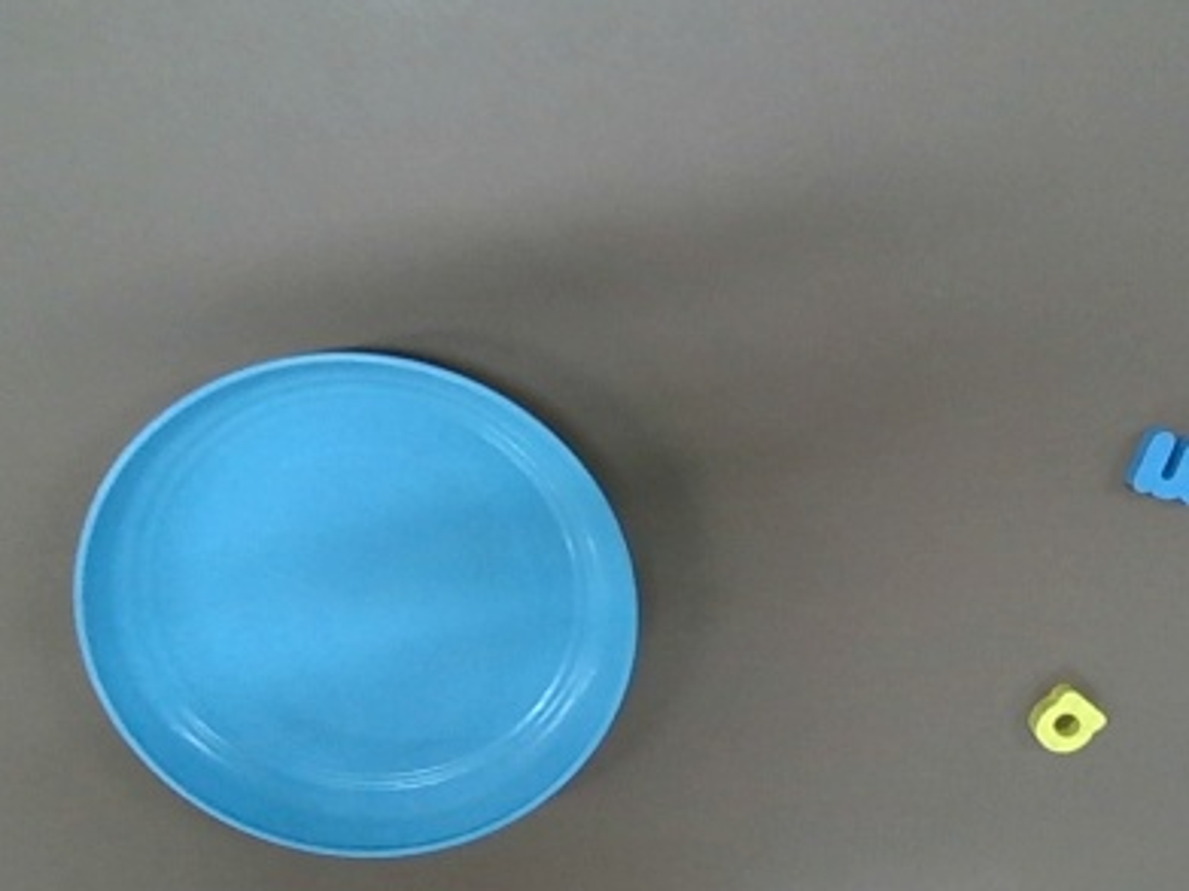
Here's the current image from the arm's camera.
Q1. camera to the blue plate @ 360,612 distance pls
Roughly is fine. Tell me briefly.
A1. From the viewpoint of this photo, the blue plate @ 360,612 is 44 cm away.

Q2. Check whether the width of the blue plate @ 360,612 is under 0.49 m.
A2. Yes.

